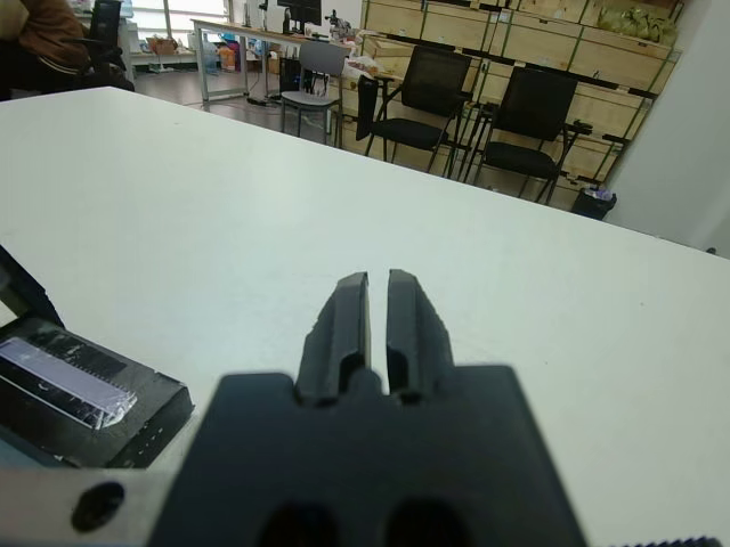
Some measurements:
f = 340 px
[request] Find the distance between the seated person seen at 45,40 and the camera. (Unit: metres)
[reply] about 1.54m
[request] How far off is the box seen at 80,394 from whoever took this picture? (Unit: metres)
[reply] about 0.17m
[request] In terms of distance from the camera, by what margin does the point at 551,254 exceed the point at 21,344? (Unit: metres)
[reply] about 0.27m
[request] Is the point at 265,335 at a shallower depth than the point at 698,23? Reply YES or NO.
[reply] YES
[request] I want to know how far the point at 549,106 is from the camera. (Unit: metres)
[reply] about 2.38m
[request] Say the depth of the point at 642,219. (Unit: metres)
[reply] about 2.41m
